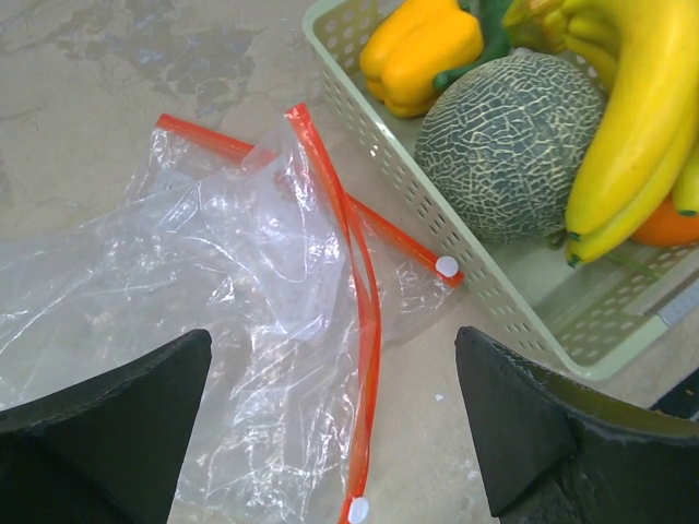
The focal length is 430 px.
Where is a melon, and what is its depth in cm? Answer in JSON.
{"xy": [506, 137], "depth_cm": 22.8}
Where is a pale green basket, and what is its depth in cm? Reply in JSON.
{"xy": [583, 321], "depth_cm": 30.6}
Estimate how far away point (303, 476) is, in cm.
27.4
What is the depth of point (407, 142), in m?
0.347
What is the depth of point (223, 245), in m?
0.329
